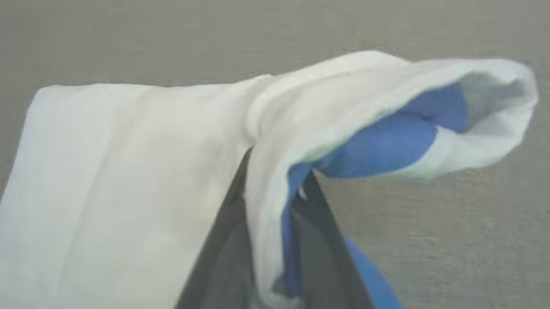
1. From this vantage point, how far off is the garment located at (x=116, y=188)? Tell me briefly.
The distance from the camera to the garment located at (x=116, y=188) is 209 millimetres.
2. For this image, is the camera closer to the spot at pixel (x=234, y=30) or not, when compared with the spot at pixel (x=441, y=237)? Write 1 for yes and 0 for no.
0
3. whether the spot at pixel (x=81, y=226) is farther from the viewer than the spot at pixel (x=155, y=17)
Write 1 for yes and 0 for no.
0
